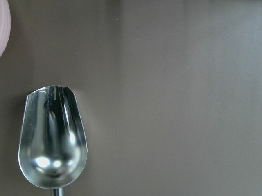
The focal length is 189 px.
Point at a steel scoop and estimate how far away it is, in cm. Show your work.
Location: (53, 138)
Edges: (19, 137), (86, 143)
Span in pixels = sqrt((86 - 19)^2 + (143 - 137)^2) = 67 px
True span: about 9.6 cm
Depth = focal length * true span / span in pixels = 189 * 9.6 / 67 = 27.1 cm
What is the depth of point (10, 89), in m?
0.293
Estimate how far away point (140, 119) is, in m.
0.312
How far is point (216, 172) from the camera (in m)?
0.332
